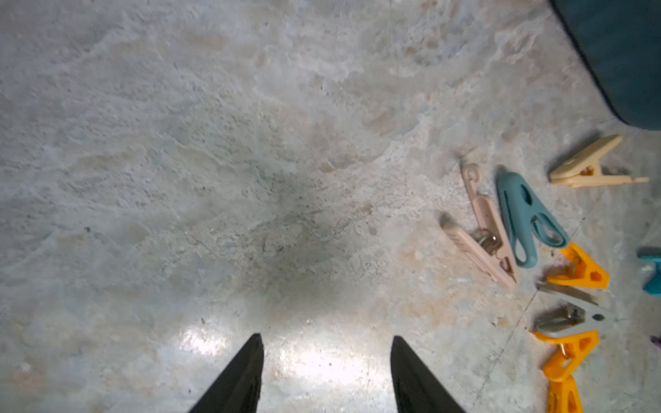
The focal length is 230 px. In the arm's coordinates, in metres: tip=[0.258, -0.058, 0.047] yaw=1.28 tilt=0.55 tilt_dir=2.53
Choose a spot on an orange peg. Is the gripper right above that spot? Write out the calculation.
Orange peg: pixel (586, 274)
Spot straight below the gripper: (313, 306)
Gap right in the picture ≈ 0.188 m
Gap up in the picture ≈ 0.009 m
Picture right, in the arm's axes = (cos(yaw), sin(yaw)) = (cos(1.28), sin(1.28)) = (0.287, 0.958)
Picture up, in the arm's axes = (-sin(yaw), cos(yaw)) = (-0.958, 0.287)
Move = gap right × picture right + gap up × picture up = 0.188 × (0.287, 0.958) + 0.009 × (-0.958, 0.287) = (0.045, 0.183) m
Goal = tip + move = (0.258, -0.058) + (0.045, 0.183) = (0.303, 0.125) m
Distance to move = √(0.045² + 0.183²) = 0.188 m
Lined up (within 0.02 m)? 0.188 ≥ 0.02, so no
